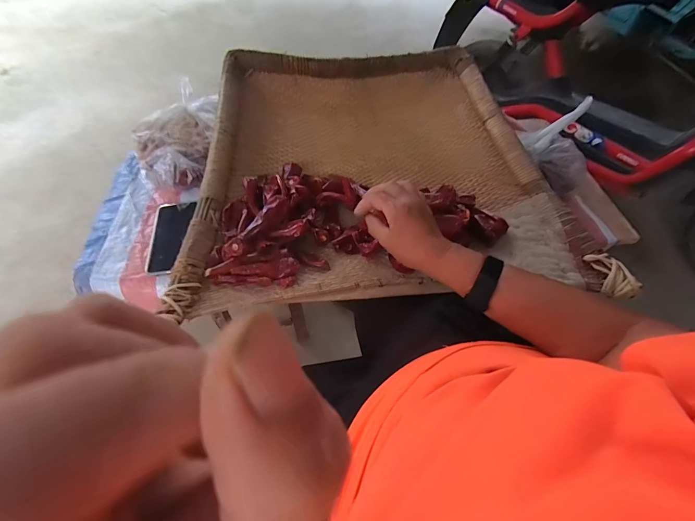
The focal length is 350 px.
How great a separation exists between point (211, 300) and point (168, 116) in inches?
18.54

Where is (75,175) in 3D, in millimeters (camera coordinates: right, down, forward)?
(-1239, -388, 1582)

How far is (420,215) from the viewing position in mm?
433

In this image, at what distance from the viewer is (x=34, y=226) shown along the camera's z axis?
1284 millimetres

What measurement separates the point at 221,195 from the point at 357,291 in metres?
0.29

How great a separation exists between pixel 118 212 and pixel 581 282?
32.30 inches

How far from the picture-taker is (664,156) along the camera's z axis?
3.577ft

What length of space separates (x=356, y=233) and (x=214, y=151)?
0.30m

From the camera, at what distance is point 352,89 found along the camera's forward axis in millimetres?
819

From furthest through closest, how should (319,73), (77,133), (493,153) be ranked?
(77,133)
(319,73)
(493,153)

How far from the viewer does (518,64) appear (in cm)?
129.8

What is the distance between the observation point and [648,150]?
111.0 cm

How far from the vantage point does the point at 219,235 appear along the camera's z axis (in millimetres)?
547

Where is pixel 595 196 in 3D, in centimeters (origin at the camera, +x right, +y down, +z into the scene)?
(51.9, -13.4, 72.7)

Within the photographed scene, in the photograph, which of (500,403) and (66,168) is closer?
(500,403)

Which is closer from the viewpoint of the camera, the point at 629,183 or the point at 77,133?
the point at 629,183

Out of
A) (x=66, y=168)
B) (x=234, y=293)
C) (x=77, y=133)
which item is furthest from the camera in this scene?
(x=77, y=133)

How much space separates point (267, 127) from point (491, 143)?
48.8cm

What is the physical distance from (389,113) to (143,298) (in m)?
0.66

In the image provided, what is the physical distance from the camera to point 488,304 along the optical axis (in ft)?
1.30

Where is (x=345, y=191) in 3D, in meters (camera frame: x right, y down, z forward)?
(-0.004, -0.126, 0.635)

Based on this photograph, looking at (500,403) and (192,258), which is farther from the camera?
(192,258)

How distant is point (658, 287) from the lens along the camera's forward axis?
4.509 feet
